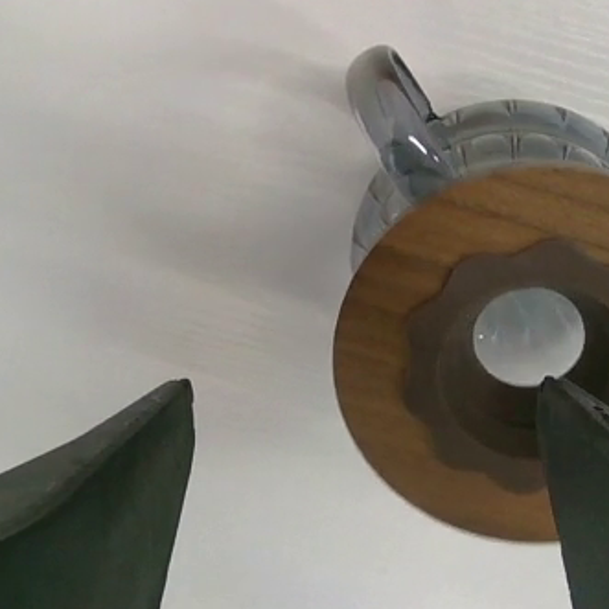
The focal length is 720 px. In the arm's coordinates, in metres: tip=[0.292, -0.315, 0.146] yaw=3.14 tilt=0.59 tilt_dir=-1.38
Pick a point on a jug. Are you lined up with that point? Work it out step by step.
Jug: at (528, 335)
Where the gripper would land: (381, 343)
Offset right in the picture ≈ 0.038 m
Offset up in the picture ≈ -0.006 m
Picture right, in the arm's axes = (cos(yaw), sin(yaw)) = (cos(3.14), sin(3.14)) = (-1.000, 0.002)
Picture up, in the arm's axes = (-sin(yaw), cos(yaw)) = (-0.002, -1.000)
Move = offset right × picture right + offset up × picture up = 0.038 × (-1.000, 0.002) + (-0.006) × (-0.002, -1.000) = (-0.038, 0.006) m
Target = tip + move = (0.292, -0.315) + (-0.038, 0.006) = (0.254, -0.309) m
Distance to move = √((-0.038)² + 0.006²) = 0.038 m
Lined up (within 0.02 m)? 0.038 ≥ 0.02, so no
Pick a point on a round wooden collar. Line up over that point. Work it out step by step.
Round wooden collar: at (448, 433)
Where the gripper would land: (381, 343)
Offset right in the picture ≈ 0.016 m
Offset up in the picture ≈ -0.023 m
Picture right, in the arm's axes = (cos(yaw), sin(yaw)) = (cos(3.14), sin(3.14)) = (-1.000, 0.002)
Picture up, in the arm's axes = (-sin(yaw), cos(yaw)) = (-0.002, -1.000)
Move = offset right × picture right + offset up × picture up = 0.016 × (-1.000, 0.002) + (-0.023) × (-0.002, -1.000) = (-0.016, 0.023) m
Target = tip + move = (0.292, -0.315) + (-0.016, 0.023) = (0.276, -0.292) m
Distance to move = √((-0.016)² + 0.023²) = 0.028 m
Lined up before the move (within 0.02 m)? 0.028 ≥ 0.02, so no
